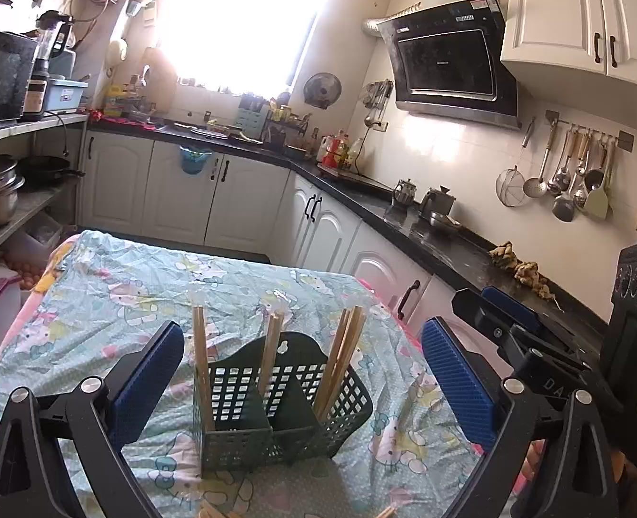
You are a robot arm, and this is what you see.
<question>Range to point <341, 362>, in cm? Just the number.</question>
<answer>31.6</answer>
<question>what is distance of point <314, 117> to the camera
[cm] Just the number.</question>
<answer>209.5</answer>
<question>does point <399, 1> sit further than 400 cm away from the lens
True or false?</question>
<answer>False.</answer>
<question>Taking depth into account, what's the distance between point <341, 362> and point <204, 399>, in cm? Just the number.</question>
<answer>15.4</answer>
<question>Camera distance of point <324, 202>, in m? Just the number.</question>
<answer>1.319</answer>
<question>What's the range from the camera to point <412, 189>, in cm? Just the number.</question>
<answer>131.1</answer>
